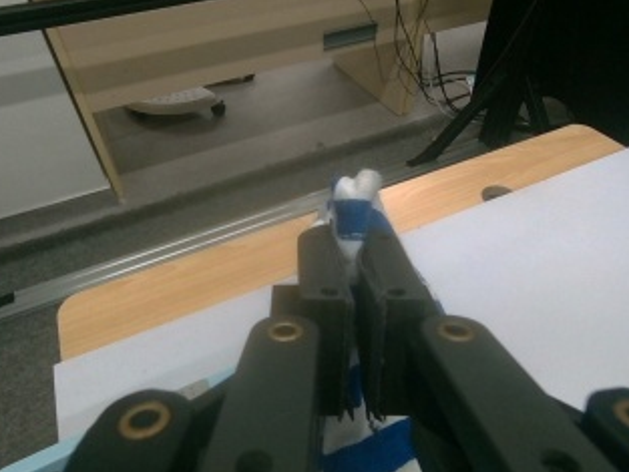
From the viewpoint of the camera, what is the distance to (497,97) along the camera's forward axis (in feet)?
5.04

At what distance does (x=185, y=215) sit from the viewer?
4.625ft

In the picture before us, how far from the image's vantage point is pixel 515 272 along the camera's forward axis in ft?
1.53

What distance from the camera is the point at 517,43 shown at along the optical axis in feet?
4.51

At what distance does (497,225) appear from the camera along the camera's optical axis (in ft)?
1.69

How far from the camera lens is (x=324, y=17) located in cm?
141.5

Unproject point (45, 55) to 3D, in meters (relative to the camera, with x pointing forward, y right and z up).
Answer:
(1.079, -0.684, 0.460)

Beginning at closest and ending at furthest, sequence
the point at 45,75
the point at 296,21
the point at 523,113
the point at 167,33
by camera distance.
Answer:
the point at 45,75, the point at 167,33, the point at 296,21, the point at 523,113

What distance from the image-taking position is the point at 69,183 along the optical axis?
4.349ft

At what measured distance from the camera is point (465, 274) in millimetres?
465

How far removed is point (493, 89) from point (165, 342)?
1442 millimetres

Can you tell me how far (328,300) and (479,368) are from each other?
0.093ft

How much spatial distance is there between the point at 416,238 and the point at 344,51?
1.22 m

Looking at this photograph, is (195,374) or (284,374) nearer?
(284,374)

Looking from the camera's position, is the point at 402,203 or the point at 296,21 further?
the point at 296,21

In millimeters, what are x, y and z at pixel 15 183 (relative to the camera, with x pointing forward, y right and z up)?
(1242, -878, 153)

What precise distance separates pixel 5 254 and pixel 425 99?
167.9cm

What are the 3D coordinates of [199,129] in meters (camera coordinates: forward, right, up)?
(1.753, -0.465, 0.432)

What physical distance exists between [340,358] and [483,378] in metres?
0.03

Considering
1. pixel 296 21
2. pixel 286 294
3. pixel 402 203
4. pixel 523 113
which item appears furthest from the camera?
pixel 523 113

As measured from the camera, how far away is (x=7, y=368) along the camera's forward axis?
1025mm

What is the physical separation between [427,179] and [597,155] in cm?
26.6

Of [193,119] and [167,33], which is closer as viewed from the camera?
[167,33]
